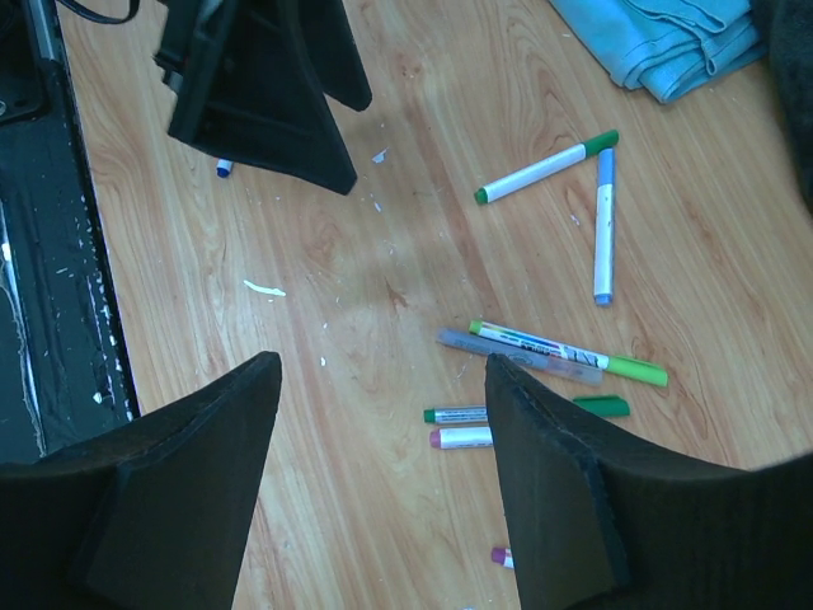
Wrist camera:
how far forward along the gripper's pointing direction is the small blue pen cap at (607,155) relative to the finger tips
25.1 cm in the pointing direction.

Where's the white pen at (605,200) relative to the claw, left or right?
Right.

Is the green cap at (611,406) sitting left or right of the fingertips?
Pretty sure it's right.

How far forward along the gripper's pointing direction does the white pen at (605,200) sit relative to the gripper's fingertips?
That'd be 21.7 cm.

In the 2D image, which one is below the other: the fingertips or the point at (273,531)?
The point at (273,531) appears below the fingertips in the 2D image.

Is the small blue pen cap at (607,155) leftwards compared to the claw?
No

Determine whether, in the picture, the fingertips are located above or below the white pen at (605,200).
The fingertips appear below the white pen at (605,200) in the picture.

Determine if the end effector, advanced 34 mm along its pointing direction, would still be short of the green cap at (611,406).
Yes

